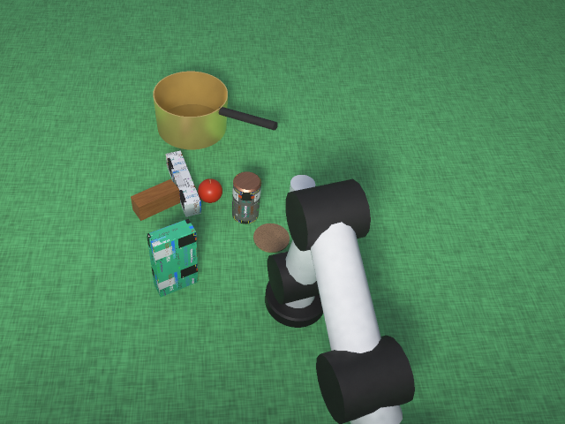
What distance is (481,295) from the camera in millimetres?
1300

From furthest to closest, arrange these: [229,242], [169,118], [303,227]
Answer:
1. [169,118]
2. [229,242]
3. [303,227]

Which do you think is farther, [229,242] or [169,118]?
[169,118]

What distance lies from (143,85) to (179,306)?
2.579 feet

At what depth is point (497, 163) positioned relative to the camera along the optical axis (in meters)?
1.60

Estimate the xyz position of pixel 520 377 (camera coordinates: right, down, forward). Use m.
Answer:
(0.486, 0.339, 1.175)

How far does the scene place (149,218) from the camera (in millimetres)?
1357

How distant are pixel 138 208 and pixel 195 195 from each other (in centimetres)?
13.9

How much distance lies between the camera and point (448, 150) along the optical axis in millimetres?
1617

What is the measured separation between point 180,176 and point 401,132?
666 millimetres

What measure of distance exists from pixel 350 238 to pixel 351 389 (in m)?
0.24

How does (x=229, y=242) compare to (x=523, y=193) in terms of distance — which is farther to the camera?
(x=523, y=193)

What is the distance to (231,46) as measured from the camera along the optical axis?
6.119 feet

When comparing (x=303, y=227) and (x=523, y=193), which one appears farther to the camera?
(x=523, y=193)

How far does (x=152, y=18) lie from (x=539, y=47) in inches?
53.49

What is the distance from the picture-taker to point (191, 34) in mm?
1893

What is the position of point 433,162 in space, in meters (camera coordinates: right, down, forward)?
(0.418, -0.138, 1.580)

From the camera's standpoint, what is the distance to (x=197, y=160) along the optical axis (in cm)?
150.2

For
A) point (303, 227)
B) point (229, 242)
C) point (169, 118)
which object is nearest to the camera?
point (303, 227)

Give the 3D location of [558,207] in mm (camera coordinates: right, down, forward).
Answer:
(721, -13, 1508)

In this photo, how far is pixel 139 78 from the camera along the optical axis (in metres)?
1.71

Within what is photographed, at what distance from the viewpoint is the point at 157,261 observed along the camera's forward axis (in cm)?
112.0

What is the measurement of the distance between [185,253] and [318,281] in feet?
1.17
